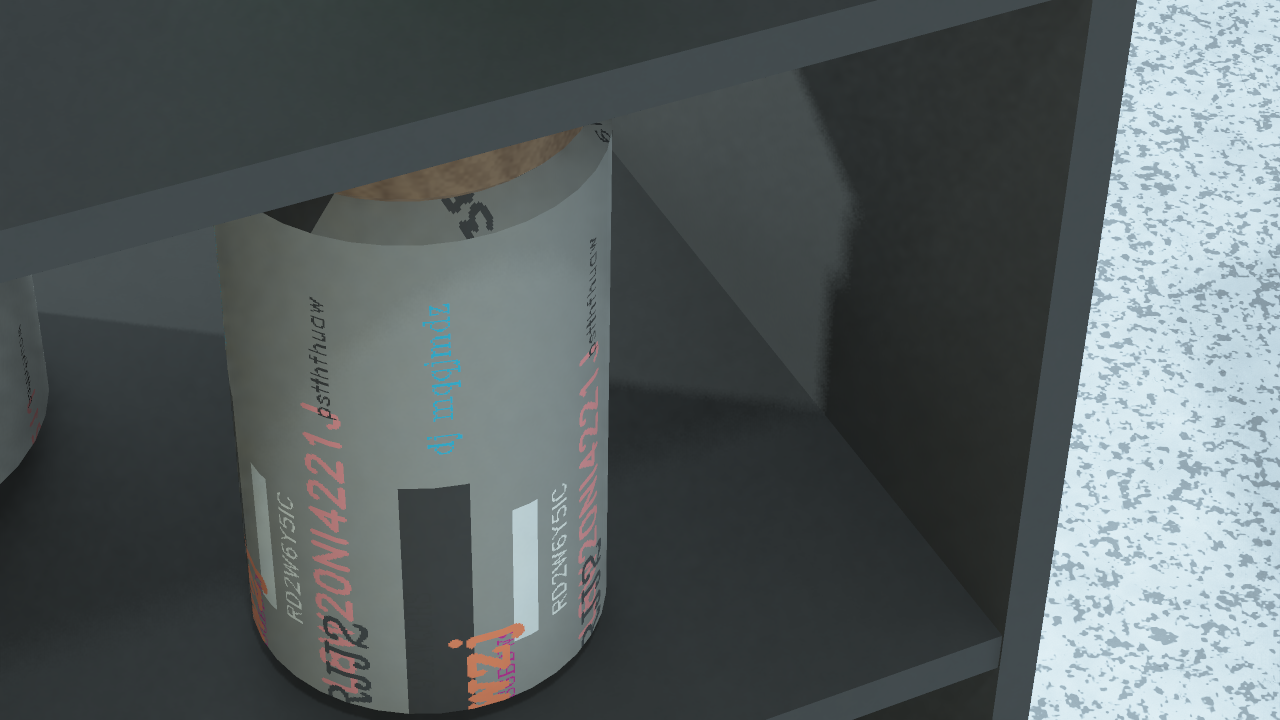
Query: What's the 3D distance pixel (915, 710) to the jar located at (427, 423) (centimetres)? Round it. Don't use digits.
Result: sixteen centimetres
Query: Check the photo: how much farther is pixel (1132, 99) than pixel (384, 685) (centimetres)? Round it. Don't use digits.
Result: one hundred ninety-nine centimetres
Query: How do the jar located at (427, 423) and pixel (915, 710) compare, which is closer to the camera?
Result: the jar located at (427, 423)
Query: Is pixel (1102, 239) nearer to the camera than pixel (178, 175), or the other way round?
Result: pixel (178, 175)
